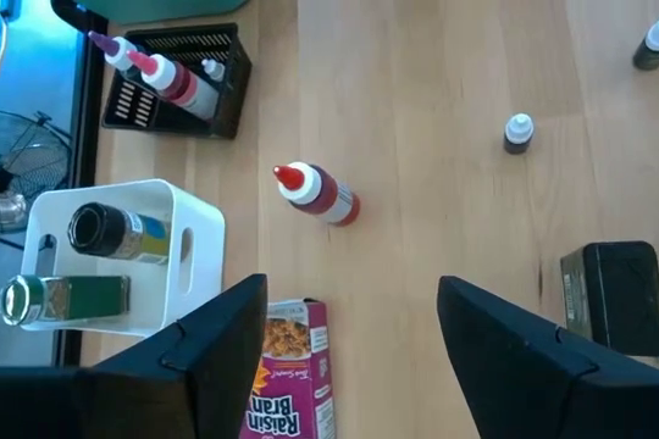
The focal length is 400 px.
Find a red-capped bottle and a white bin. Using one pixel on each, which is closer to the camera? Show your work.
Red-capped bottle: pixel (317, 195), depth ≈ 27.8 cm
White bin: pixel (171, 287), depth ≈ 32.5 cm
Depths: 27.8 < 32.5
Closer to the camera: red-capped bottle
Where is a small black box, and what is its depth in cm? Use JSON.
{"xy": [613, 298], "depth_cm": 20.2}
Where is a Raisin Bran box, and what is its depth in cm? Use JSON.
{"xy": [291, 401], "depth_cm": 30.4}
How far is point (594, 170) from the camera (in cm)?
28.4
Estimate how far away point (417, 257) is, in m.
0.324
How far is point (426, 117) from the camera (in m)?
0.341
